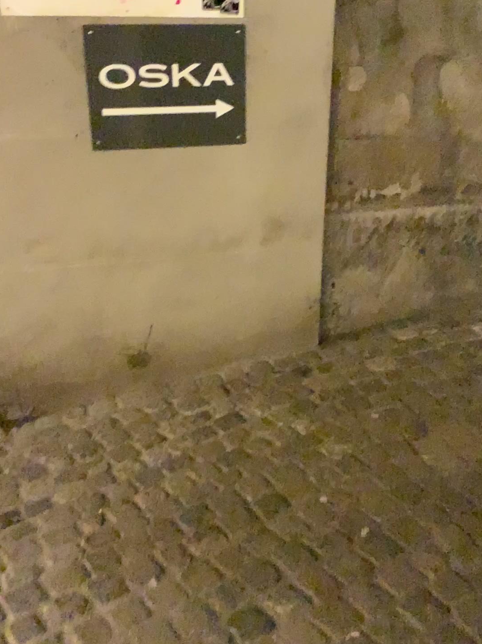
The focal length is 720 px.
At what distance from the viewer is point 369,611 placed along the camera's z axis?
1.71m

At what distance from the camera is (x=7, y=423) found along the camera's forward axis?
276 cm

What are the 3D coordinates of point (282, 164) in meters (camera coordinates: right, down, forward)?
(0.16, -0.60, 2.73)

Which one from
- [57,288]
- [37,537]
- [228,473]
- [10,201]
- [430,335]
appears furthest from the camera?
[430,335]

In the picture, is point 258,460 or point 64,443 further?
point 64,443

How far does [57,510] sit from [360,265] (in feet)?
5.31

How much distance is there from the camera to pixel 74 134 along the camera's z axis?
2.45m

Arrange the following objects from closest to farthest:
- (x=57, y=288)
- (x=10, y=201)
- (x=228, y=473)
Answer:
(x=228, y=473)
(x=10, y=201)
(x=57, y=288)

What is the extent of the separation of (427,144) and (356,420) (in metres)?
1.23

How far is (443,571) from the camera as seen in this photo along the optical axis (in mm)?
1819

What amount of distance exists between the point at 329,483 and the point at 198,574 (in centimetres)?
54

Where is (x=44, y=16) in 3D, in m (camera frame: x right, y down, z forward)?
(-0.62, -0.97, 2.28)

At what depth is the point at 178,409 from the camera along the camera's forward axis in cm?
272

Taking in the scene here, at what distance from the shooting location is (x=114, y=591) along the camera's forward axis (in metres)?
1.84

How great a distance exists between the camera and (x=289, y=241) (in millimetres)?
2854

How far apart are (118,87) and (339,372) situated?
1.36 metres

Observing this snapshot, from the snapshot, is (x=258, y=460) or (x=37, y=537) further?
(x=258, y=460)

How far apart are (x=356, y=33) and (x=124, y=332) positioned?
4.74 feet

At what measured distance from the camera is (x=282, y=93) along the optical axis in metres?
2.62

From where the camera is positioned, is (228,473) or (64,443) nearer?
(228,473)

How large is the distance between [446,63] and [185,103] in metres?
1.12

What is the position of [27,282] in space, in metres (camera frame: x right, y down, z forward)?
(-0.77, -0.14, 2.58)

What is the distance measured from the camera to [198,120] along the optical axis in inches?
101
